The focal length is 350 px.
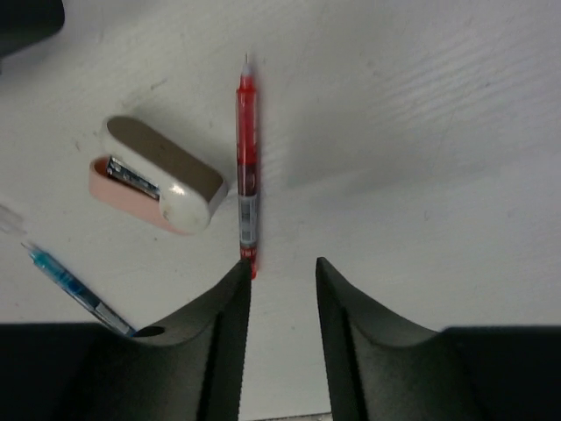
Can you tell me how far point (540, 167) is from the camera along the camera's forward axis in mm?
154

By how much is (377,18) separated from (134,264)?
0.646 ft

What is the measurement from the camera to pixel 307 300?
21.9 cm

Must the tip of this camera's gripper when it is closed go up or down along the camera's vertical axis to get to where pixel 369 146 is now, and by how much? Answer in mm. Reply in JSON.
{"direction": "up", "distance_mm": 50}

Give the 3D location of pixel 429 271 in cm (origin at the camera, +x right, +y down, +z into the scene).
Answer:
(7.9, 3.1, 19.3)

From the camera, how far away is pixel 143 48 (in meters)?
0.153

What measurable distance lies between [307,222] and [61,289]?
195 mm

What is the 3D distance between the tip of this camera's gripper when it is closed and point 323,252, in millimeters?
52

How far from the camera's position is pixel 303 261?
20.3cm

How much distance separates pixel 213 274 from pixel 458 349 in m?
0.199

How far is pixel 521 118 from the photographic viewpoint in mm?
144

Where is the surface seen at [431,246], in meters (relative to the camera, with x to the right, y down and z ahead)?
(0.077, 0.016, 0.184)

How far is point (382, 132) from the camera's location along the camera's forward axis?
156 mm

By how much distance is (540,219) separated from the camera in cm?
16.7

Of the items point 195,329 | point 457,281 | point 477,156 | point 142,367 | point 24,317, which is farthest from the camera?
point 24,317

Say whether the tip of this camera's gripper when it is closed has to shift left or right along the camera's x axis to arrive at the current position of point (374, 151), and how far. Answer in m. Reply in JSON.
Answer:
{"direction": "right", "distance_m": 0.042}

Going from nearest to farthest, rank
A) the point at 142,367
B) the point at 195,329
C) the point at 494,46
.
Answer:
1. the point at 142,367
2. the point at 195,329
3. the point at 494,46

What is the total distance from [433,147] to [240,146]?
89 mm

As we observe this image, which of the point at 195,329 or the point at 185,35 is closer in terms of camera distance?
the point at 195,329

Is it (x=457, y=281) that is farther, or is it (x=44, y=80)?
(x=457, y=281)

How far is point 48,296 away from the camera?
258mm

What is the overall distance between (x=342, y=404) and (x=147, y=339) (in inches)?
1.99

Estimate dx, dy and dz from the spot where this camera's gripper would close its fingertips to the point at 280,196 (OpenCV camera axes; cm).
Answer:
(-0.2, -2.8, 3.2)

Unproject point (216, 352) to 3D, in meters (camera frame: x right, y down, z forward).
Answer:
(-0.014, 0.027, 0.068)

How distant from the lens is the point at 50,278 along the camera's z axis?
24.6cm

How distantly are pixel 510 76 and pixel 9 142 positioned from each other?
0.823ft

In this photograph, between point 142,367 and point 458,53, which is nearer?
point 142,367
